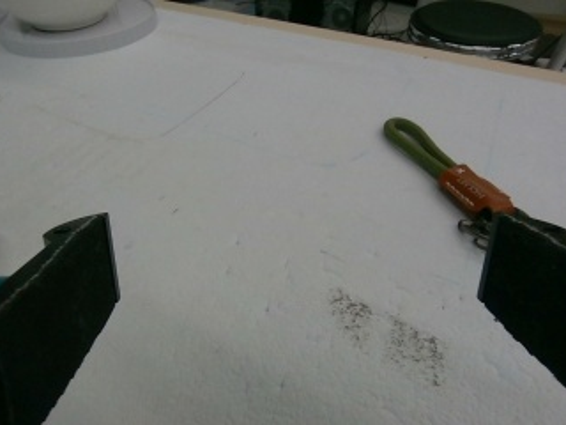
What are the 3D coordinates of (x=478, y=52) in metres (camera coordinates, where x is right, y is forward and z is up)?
(0.464, 0.947, 0.382)

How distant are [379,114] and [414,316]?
17.0cm

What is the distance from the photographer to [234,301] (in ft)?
0.561

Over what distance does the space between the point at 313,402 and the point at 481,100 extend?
0.890ft

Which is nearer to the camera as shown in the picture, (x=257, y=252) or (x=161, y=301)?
(x=161, y=301)

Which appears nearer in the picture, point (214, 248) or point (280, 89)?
point (214, 248)

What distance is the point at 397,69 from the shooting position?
0.346 metres

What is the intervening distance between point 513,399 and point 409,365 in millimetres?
37

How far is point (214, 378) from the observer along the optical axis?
0.146m

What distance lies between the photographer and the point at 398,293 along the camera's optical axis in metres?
0.178

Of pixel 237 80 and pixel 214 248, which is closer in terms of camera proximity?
pixel 214 248

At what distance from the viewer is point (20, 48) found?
14.18 inches

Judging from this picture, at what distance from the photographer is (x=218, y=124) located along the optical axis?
0.276m

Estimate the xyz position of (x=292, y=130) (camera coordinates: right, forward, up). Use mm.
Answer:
(6, 273, 58)

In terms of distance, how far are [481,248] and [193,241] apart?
145mm

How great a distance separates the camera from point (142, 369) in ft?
0.481

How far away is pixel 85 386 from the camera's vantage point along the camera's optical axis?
0.141 m

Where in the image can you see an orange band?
[450,172]
